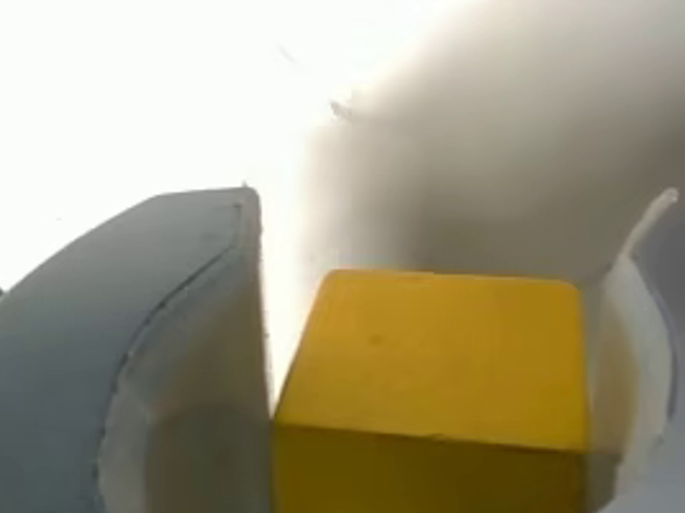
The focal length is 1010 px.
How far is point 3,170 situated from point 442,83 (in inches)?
3.82

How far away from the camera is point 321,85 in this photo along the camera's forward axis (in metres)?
0.20

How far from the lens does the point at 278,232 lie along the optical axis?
0.22m

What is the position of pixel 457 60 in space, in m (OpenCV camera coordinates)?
(0.022, -0.037, 0.195)

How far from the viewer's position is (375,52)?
19.6cm

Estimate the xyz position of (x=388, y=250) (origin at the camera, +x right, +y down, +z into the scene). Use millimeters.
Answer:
(10, -1, 217)

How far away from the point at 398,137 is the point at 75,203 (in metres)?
0.07

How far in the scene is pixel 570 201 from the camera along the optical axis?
20.6 centimetres

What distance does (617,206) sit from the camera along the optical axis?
206 mm

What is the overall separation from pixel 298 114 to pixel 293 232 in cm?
2.7

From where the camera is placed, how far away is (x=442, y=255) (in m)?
0.22

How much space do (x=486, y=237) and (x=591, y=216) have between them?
0.02m

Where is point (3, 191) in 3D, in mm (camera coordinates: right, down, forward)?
(-76, -15, 220)

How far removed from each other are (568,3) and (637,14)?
1.2 centimetres

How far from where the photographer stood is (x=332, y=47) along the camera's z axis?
19.6cm

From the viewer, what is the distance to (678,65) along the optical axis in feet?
0.63

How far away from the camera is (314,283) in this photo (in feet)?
0.73

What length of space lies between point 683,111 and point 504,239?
1.67 inches
